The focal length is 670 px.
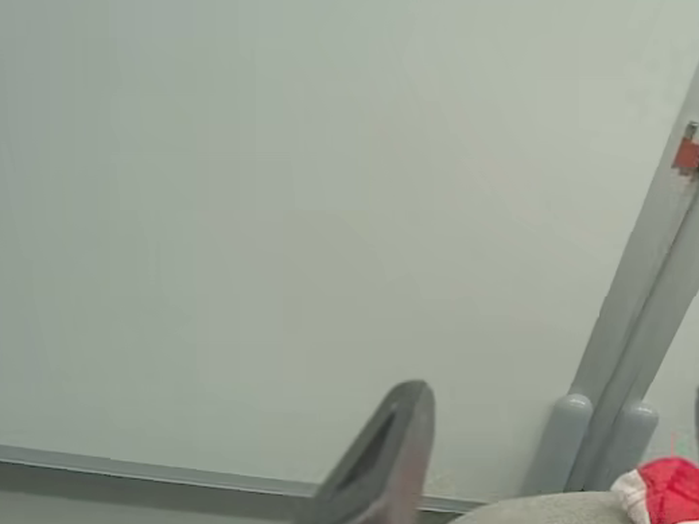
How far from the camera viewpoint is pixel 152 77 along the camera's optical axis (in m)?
0.511

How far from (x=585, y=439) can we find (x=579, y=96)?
0.329 m

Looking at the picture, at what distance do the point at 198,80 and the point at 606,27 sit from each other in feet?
0.927

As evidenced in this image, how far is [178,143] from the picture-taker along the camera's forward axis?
0.529 metres

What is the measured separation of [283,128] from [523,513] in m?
0.321

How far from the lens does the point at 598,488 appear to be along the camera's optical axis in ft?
2.012

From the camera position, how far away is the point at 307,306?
577 millimetres

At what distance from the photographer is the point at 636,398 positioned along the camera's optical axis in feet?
1.901

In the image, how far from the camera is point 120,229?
0.564 metres

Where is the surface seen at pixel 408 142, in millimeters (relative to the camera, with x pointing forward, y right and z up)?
(508, 45, 88)

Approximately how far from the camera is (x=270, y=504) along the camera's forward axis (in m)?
0.736

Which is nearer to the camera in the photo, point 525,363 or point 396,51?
point 396,51

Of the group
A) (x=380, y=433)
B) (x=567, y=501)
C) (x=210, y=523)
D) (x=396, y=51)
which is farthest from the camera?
(x=210, y=523)

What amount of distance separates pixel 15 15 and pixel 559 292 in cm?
42.1

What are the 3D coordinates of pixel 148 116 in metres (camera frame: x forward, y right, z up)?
(0.523, -0.131, 0.097)

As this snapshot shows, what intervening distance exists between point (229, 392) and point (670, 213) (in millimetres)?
411

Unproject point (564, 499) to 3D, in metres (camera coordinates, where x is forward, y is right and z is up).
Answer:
(0.340, 0.116, -0.131)

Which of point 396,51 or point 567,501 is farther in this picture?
point 396,51

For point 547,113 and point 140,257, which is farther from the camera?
point 140,257

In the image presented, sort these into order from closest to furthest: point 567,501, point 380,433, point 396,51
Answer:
1. point 380,433
2. point 567,501
3. point 396,51

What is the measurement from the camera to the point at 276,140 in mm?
519

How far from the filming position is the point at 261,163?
528 millimetres

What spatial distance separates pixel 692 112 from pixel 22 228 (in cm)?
50.9
